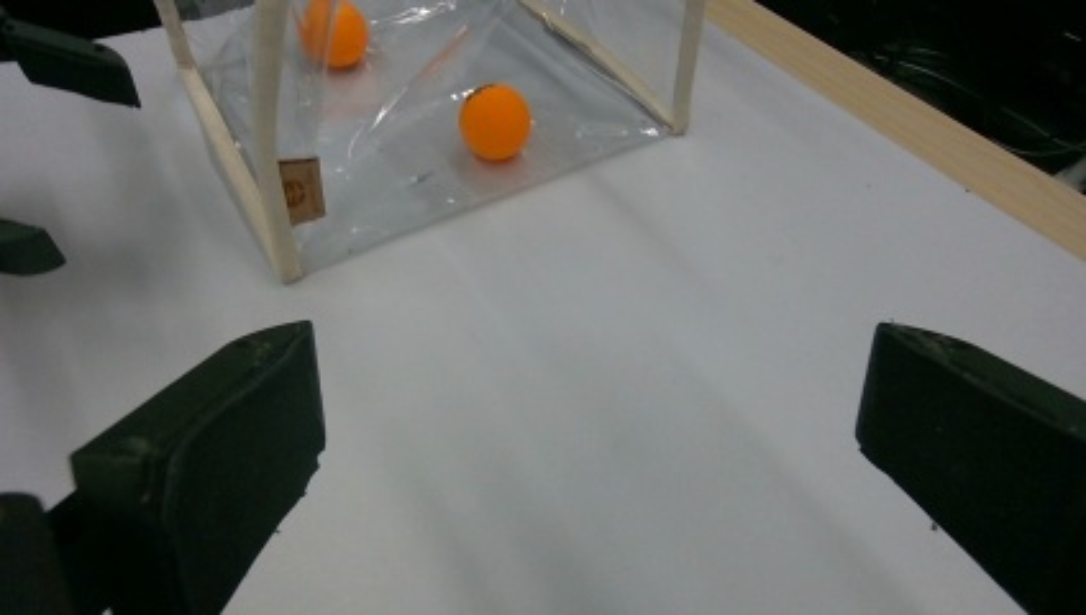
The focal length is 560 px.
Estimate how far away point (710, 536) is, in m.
0.205
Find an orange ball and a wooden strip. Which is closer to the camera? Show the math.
Orange ball: pixel (495, 114), depth ~ 30.1 cm
Wooden strip: pixel (1015, 185), depth ~ 36.3 cm
Compare the depths: 30.1 < 36.3
Closer: orange ball
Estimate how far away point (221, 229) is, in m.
0.283
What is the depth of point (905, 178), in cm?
33.0
